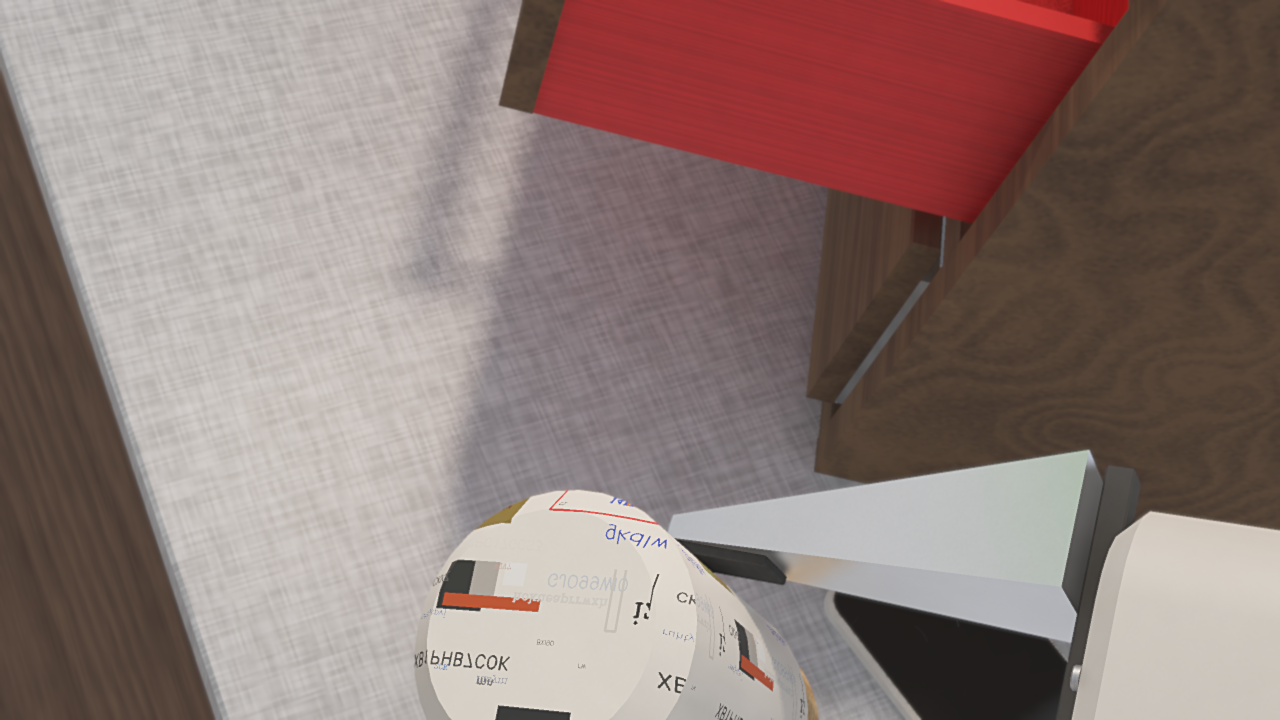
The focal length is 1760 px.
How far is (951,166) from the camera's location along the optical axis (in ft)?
1.949

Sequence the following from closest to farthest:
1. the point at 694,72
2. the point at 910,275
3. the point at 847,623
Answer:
the point at 694,72
the point at 910,275
the point at 847,623

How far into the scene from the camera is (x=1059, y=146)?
1.756 feet

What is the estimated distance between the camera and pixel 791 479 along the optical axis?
742mm

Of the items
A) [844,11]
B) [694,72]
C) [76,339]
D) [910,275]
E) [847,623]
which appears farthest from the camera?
[76,339]

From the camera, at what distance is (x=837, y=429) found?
28.46 inches

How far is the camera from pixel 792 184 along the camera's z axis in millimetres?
814

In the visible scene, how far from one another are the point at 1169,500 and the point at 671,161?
0.265 metres

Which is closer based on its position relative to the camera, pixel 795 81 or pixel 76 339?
pixel 795 81

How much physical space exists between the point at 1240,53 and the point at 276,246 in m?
0.408

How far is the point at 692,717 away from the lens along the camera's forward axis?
33.8 centimetres

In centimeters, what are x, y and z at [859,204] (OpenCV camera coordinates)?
(9.1, -6.4, 72.6)

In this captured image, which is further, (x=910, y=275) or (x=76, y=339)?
(x=76, y=339)

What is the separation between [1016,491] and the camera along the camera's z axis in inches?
13.62

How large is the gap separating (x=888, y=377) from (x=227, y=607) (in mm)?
265

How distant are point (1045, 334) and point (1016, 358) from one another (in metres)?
0.020

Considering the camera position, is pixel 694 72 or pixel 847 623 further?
pixel 847 623

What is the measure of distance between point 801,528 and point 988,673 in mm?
371

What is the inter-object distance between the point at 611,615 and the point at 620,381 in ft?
1.354

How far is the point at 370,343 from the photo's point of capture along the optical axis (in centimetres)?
72.8

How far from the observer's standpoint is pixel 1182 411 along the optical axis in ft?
2.167

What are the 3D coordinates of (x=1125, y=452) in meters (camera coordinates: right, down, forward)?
(0.191, 0.036, 0.694)

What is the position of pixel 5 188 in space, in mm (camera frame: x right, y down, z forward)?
(-533, -144, 1477)
